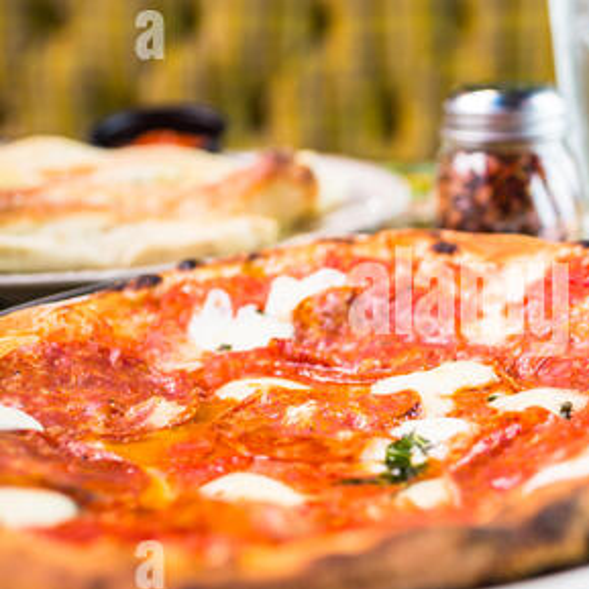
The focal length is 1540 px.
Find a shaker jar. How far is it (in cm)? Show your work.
Position in the image: (506, 164)
Opposite edges: (477, 86), (534, 235)
Apparent span = √((534 - 477)² + (235 - 86)²) = 160 px
Real span ≈ 8.6 cm
Distance = focal length · real span / apparent span = 1540 · 8.6 / 160 = 82.8 cm
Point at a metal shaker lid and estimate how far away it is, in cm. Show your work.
Position in the image: (504, 113)
Opposite edges: (445, 115), (565, 113)
Apparent span = √((565 - 445)² + (115 - 113)²) = 120 px
Real span ≈ 6.5 cm
Distance = focal length · real span / apparent span = 1540 · 6.5 / 120 = 83.4 cm
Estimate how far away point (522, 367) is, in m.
0.648
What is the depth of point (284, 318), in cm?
69.9
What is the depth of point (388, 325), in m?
0.696
